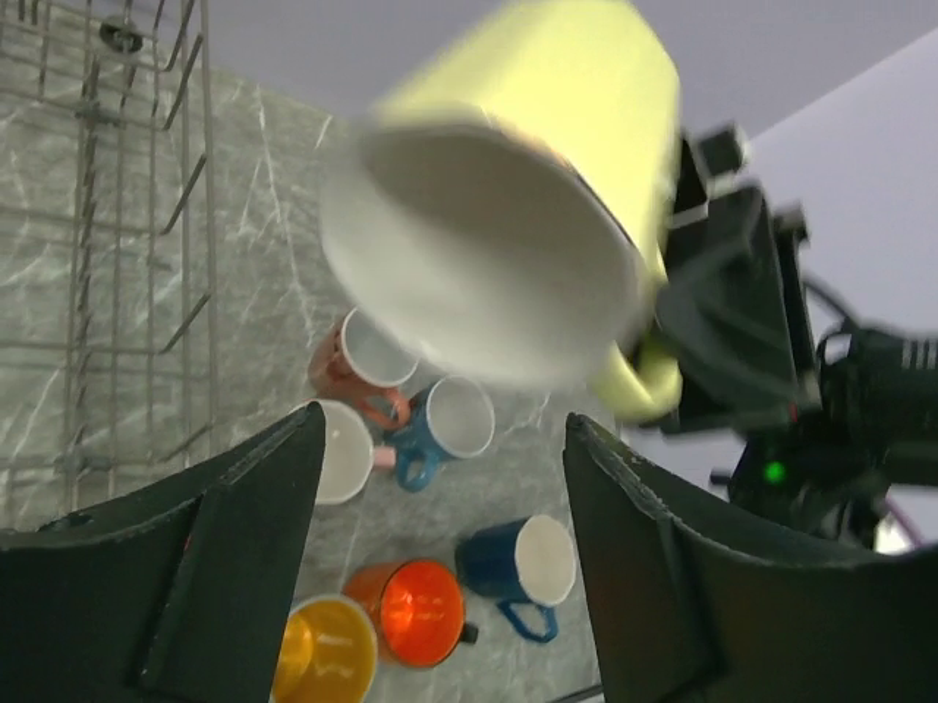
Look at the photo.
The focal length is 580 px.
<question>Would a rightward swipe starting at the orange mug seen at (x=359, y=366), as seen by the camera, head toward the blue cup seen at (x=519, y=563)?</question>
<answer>yes</answer>
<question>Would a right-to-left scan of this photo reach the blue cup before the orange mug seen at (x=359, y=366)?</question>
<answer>yes</answer>
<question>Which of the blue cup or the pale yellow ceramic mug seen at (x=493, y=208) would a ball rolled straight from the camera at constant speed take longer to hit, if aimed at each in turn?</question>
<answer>the blue cup</answer>
